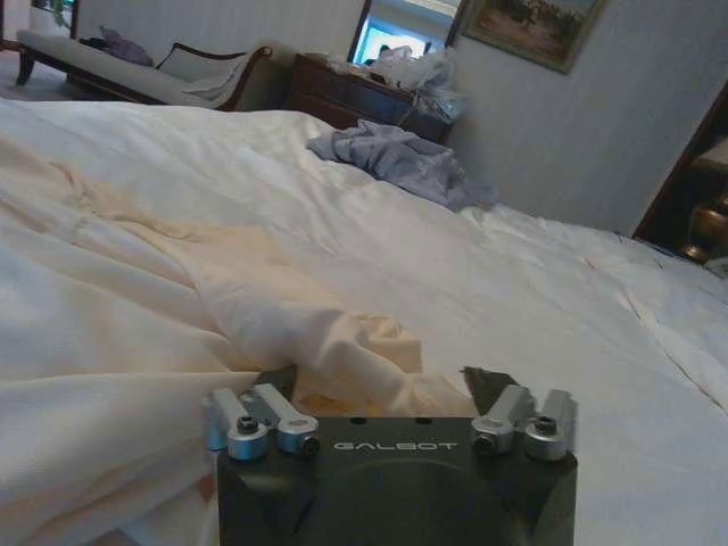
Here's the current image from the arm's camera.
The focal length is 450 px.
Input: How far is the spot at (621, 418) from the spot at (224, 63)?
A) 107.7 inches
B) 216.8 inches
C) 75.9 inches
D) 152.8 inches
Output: D
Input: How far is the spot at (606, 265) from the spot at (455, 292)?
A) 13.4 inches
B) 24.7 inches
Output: B
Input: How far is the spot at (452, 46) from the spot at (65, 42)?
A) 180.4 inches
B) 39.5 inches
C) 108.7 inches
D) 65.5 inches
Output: C
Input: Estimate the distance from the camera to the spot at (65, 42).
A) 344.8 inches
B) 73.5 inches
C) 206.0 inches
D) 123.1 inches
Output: D
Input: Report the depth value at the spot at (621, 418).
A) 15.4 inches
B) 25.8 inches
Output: A
